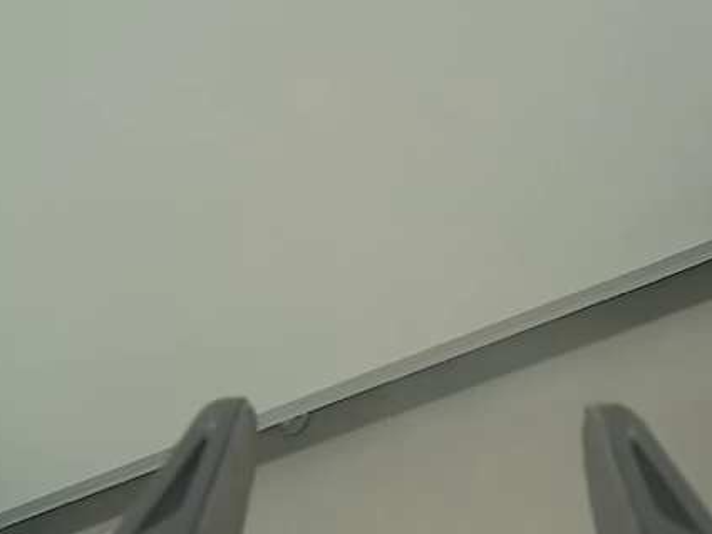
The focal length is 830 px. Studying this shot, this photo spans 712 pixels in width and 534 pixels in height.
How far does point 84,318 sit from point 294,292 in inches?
8.59

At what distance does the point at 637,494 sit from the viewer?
8.5cm

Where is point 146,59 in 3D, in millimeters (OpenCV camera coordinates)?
(-171, -167, 724)

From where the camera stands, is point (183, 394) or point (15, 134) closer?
point (15, 134)

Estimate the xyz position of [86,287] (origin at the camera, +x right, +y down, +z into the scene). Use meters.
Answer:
(-0.265, 0.022, 0.831)

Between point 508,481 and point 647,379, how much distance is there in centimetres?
17.3

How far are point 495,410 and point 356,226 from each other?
24.9 centimetres

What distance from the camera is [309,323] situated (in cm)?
84.3

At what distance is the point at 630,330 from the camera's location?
2.817 ft

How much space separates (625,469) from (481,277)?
0.726 metres

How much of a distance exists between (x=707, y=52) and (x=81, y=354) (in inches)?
25.96

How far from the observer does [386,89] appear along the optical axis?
0.728 metres

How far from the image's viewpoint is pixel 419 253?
2.621 feet

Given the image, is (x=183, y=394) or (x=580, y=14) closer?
(x=580, y=14)

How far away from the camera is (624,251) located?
791mm

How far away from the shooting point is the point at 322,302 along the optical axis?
82.9cm

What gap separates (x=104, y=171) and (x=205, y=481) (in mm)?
718

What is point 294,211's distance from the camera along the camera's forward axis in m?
0.784

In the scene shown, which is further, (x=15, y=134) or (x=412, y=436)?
(x=412, y=436)

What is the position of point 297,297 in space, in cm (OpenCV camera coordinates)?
(-5.7, 3.1, 82.8)

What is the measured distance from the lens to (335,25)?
0.705 meters
